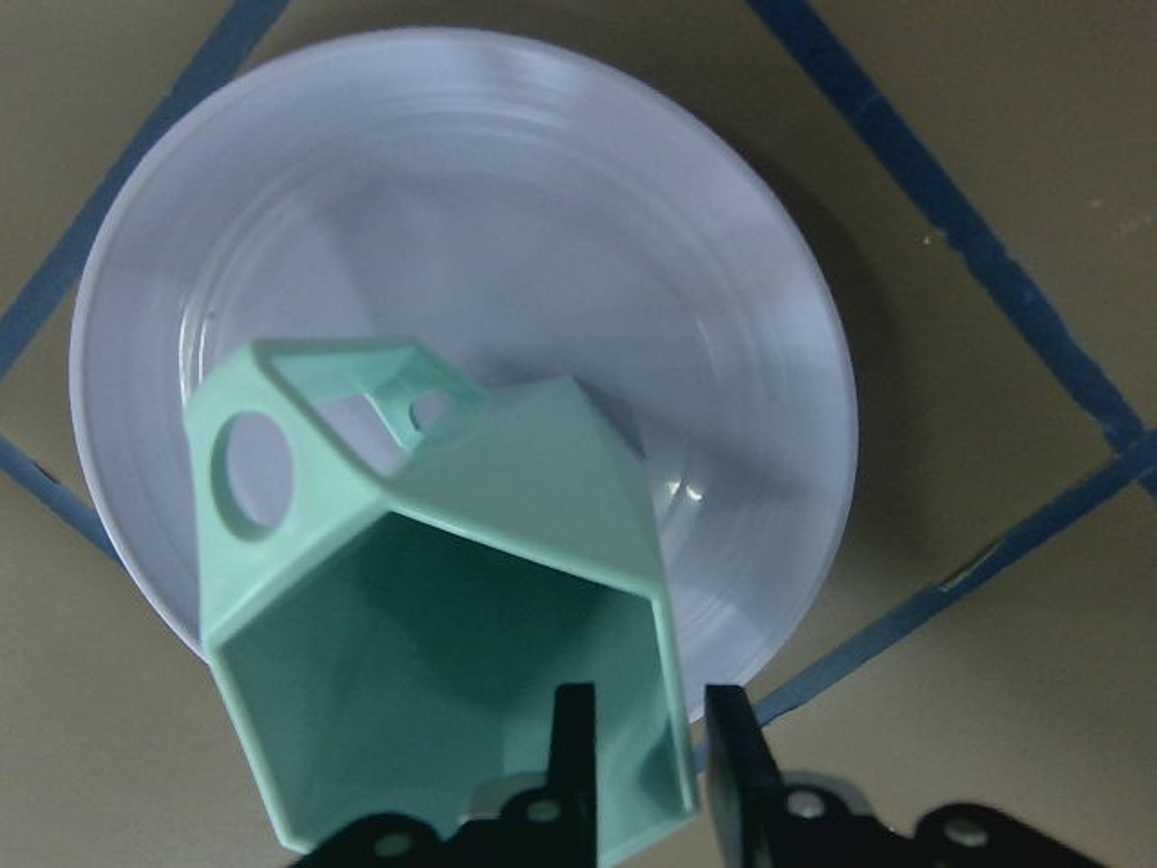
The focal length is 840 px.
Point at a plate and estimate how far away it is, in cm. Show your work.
Position in the image: (492, 198)
Endpoints: (77, 305), (853, 409)
Apparent span = sqrt((853 - 77)**2 + (409 - 305)**2) = 783 px
Real span ~ 19.1 cm
Depth = focal length * real span / apparent span = 840 * 19.1 / 783 = 20.5 cm
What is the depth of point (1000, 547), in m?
0.24
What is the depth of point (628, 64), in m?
0.20
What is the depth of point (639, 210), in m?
0.20
